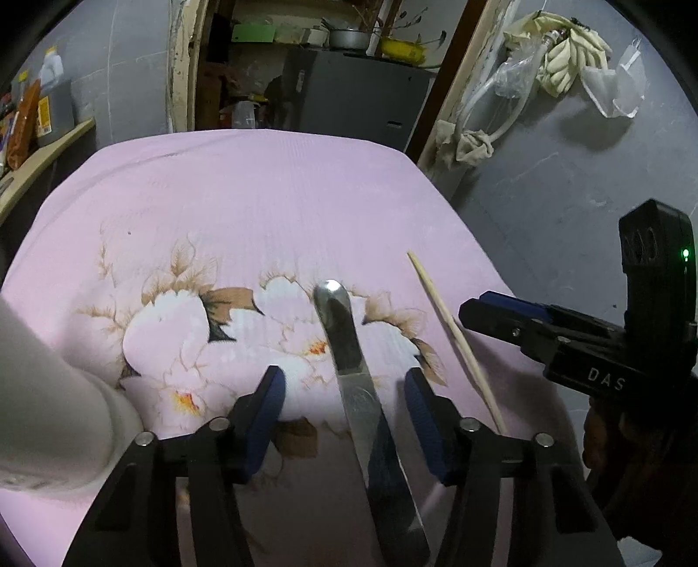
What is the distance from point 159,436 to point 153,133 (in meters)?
0.659

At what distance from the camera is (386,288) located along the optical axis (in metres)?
0.173

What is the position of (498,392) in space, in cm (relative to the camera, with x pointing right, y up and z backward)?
(9.9, -5.7, -14.5)

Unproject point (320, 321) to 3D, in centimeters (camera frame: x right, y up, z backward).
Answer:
(-1.3, -1.0, -14.5)

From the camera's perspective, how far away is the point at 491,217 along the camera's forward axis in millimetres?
674

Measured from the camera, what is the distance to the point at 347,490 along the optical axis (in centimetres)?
9.4

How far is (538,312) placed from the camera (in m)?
0.152

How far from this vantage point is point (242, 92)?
117.1cm

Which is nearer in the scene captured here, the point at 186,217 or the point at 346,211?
the point at 186,217

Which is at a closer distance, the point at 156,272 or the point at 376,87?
the point at 156,272

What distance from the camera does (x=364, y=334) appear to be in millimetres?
148

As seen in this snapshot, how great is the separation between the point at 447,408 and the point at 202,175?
0.242 metres

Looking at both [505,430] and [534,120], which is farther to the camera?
[534,120]

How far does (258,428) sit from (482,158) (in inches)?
28.28

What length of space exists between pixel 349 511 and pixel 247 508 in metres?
0.042

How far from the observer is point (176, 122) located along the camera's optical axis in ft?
1.361

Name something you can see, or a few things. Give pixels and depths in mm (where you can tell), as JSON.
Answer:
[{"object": "pink flowered cloth", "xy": [262, 196], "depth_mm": 195}, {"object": "white utensil holder", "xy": [39, 393]}, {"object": "single wooden chopstick", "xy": [460, 340], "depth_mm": 160}, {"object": "metal butter knife", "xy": [349, 362], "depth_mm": 134}]

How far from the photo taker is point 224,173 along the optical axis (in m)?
0.199
